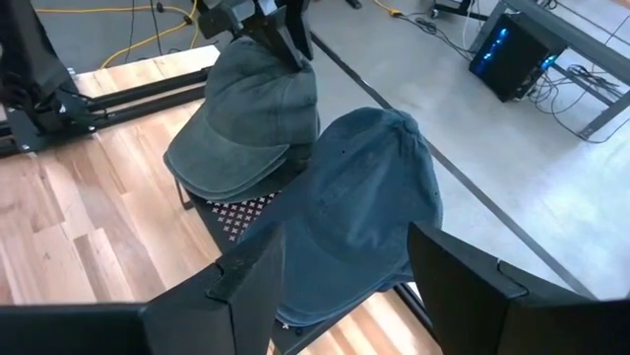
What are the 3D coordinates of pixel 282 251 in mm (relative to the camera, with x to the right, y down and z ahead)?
(-12, 23, 99)

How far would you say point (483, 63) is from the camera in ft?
8.270

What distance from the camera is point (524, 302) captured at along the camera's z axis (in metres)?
0.056

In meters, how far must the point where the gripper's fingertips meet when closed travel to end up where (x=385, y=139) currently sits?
0.226

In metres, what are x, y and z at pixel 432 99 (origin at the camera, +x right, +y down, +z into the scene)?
(0.810, -0.578, 2.317)

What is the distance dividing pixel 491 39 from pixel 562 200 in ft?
4.243

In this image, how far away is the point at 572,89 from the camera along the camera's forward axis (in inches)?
100.12

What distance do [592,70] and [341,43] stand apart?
1.872m

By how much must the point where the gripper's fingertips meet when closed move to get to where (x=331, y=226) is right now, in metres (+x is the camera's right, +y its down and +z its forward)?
(-0.001, 0.029, 0.210)

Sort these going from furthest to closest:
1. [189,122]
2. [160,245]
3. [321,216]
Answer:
[160,245]
[189,122]
[321,216]

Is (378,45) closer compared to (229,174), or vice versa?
(229,174)

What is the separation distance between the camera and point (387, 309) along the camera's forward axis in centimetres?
55.0

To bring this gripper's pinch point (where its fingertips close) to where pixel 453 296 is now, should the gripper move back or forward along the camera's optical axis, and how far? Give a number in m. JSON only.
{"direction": "back", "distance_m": 0.032}

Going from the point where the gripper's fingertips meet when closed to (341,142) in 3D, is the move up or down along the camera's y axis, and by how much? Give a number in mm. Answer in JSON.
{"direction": "up", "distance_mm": 56}

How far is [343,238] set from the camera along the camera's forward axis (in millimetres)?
309

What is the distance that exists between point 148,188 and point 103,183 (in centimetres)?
7.8

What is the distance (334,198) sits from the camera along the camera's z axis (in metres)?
0.322

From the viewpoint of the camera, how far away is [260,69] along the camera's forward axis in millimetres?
396

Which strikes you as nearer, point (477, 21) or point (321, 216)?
point (321, 216)

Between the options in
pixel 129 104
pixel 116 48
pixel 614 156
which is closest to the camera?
pixel 129 104

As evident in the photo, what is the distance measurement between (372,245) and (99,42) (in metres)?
2.469

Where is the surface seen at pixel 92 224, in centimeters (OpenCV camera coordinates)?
(-39.1, 7.8, 53.9)

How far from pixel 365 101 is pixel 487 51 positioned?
1.137 m

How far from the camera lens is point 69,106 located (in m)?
0.609

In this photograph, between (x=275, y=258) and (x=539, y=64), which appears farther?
(x=539, y=64)

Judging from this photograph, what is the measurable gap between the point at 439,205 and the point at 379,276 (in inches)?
3.58

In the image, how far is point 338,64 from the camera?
2371 millimetres
